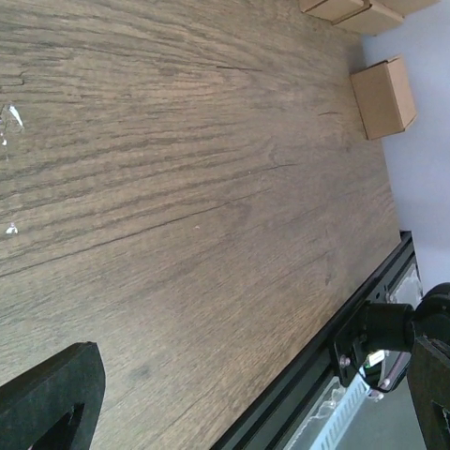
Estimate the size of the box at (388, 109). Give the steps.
Physical size ≈ 11.0 cm
Edges: (376, 65), (395, 134)
Size in pixels = √((395 − 376)² + (134 − 65)²) = 72 px
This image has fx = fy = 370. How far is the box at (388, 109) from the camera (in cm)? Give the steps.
Distance from the camera = focal length × physical size / size in pixels = 370 × 11.0 / 72 = 56.5 cm
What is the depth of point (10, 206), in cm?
19.5
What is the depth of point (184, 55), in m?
0.308
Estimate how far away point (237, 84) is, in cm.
36.0
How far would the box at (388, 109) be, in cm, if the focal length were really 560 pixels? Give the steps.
Distance from the camera = focal length × physical size / size in pixels = 560 × 11.0 / 72 = 85.6 cm
